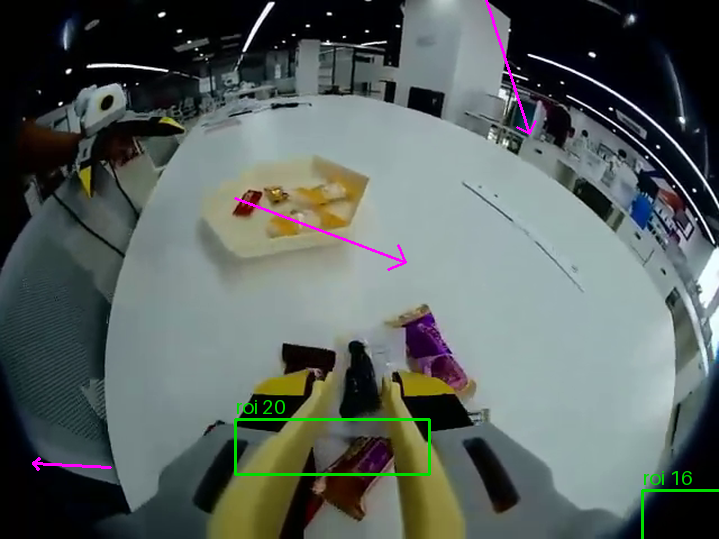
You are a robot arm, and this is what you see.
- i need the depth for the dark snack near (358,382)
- 136mm.
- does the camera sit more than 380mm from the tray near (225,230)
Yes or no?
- No.
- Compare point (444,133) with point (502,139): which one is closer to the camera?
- Point (444,133).
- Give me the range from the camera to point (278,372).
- 152mm.
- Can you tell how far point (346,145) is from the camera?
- 492mm.
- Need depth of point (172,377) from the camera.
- 132mm.
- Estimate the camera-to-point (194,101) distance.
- 4062mm.
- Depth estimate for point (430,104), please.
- 2177mm.
